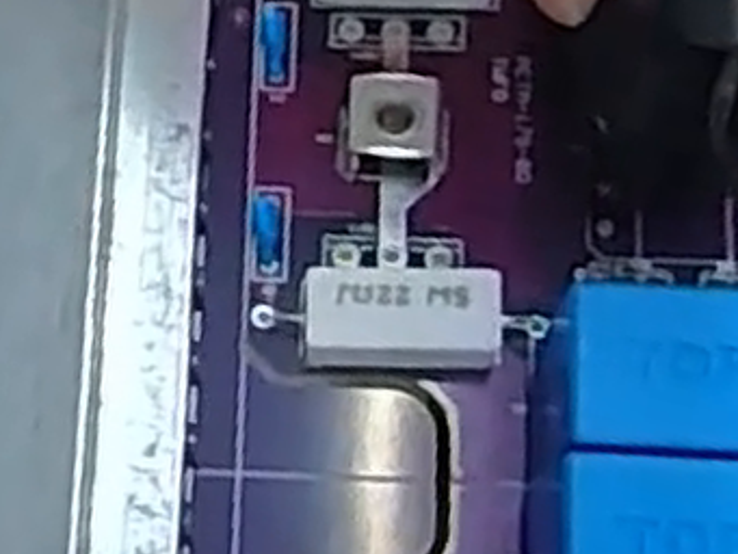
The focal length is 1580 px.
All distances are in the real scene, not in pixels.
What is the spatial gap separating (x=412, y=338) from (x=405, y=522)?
21mm

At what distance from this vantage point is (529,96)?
19.4 centimetres

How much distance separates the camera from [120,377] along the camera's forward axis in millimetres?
177

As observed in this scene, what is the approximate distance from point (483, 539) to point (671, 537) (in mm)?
31

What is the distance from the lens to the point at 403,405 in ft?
0.603

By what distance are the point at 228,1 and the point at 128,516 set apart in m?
0.066

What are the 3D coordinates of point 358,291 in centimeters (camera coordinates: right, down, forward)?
(-0.1, 0.2, 17.8)

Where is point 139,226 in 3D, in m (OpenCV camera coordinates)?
(-0.027, -0.006, 0.182)

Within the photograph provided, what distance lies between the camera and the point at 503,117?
0.194 meters

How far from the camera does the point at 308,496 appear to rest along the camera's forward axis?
181 millimetres

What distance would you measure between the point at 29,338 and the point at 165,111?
33mm

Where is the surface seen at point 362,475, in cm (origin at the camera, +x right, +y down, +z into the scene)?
(-0.1, 2.3, 18.2)

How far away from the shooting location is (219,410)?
184 millimetres

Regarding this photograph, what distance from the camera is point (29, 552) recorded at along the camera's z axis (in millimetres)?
165

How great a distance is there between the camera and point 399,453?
18.3cm

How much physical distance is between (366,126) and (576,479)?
50 millimetres

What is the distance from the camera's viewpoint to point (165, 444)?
17.5 centimetres
